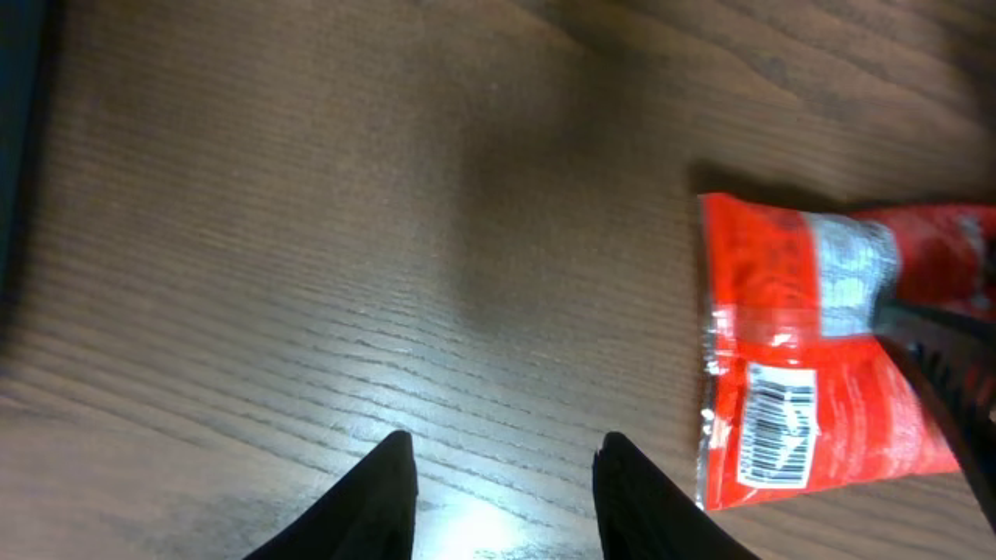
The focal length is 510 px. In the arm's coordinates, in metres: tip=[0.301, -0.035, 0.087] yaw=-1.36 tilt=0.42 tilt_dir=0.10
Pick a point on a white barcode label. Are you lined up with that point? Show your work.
White barcode label: at (780, 409)
Going straight down, the gripper lands at: (486, 361)
Gap right in the image: about 0.099 m
Gap up in the image: about -0.011 m
Image right, in the arm's axes = (cos(yaw), sin(yaw)) = (cos(-1.36), sin(-1.36)) = (0.209, -0.978)
Image up, in the arm's axes = (-sin(yaw), cos(yaw)) = (0.978, 0.209)
Move = gap right * image right + gap up * image up = 0.099 * (0.209, -0.978) + (-0.011) * (0.978, 0.209) = (0.010, -0.099) m
Goal = tip + move = (0.301, -0.035) + (0.010, -0.099) = (0.311, -0.134) m
Length of the move = sqrt(0.010^2 + (-0.099)^2) = 0.100 m
Lined up (within 0.02 m)? 0.100 >= 0.02, so no
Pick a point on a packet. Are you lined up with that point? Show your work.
Packet: at (817, 425)
Going straight down, the gripper lands at: (486, 361)
Gap right in the image: about 0.111 m
Gap up in the image: about -0.016 m
Image right, in the arm's axes = (cos(yaw), sin(yaw)) = (cos(-1.36), sin(-1.36)) = (0.209, -0.978)
Image up, in the arm's axes = (-sin(yaw), cos(yaw)) = (0.978, 0.209)
Move = gap right * image right + gap up * image up = 0.111 * (0.209, -0.978) + (-0.016) * (0.978, 0.209) = (0.008, -0.112) m
Goal = tip + move = (0.301, -0.035) + (0.008, -0.112) = (0.309, -0.147) m
Length of the move = sqrt(0.008^2 + (-0.112)^2) = 0.112 m
Lined up (within 0.02 m)? 0.112 >= 0.02, so no
